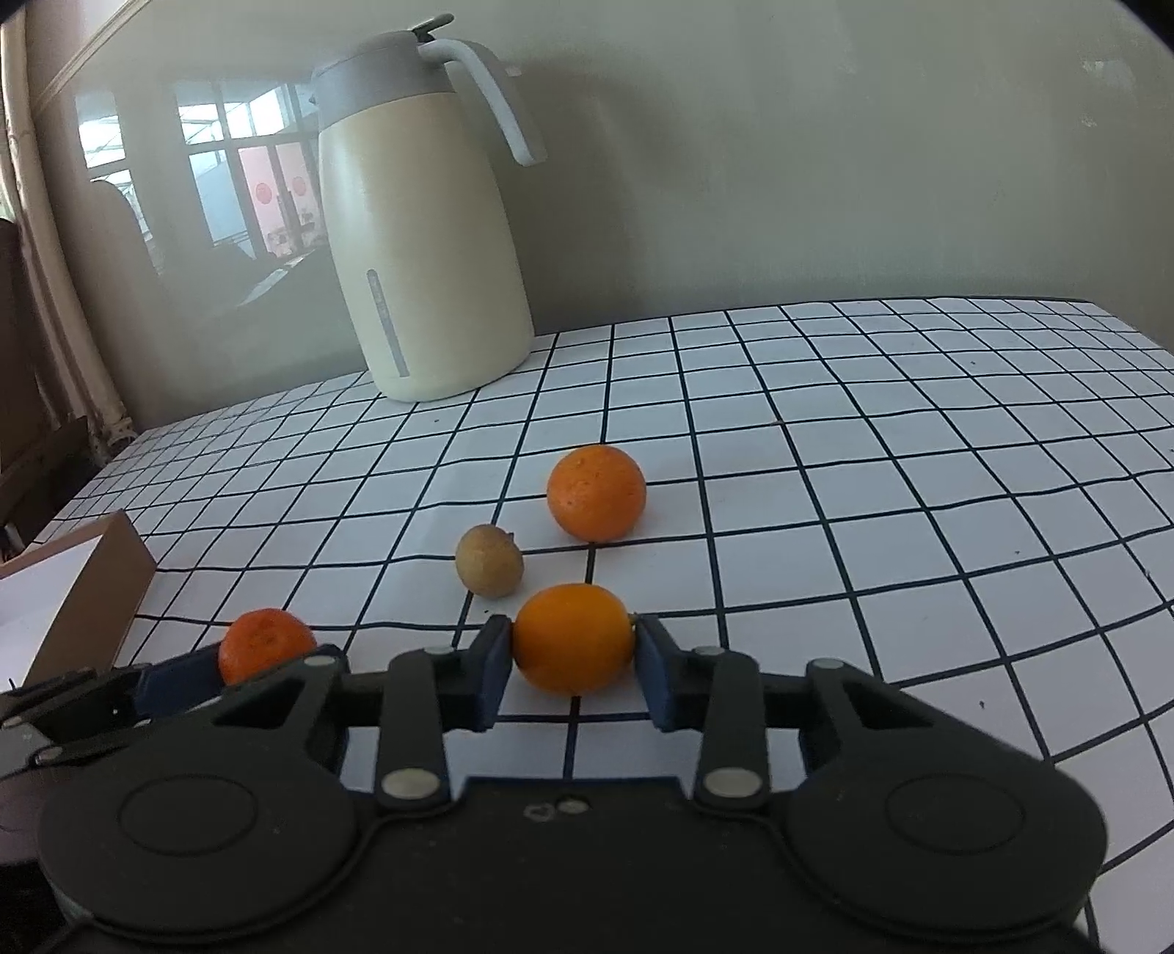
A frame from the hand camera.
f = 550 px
If you rotated this photo by 180 degrees, would the small tan round fruit located at (x=491, y=568) be the higher of the two, compared with the cream thermos jug?
yes

Sorting items by how far they are from the camera, farthest first, does the cream thermos jug come after the small tan round fruit located at (x=491, y=568)?
no

With y measured upward from the image's bottom edge, which of the small tan round fruit located at (x=491, y=568) or the cream thermos jug comes first when sorting by y ascending?
the small tan round fruit

Which would a tape measure from the camera show a bigger reading for, the cream thermos jug or the small tan round fruit located at (x=491, y=568)?
the cream thermos jug

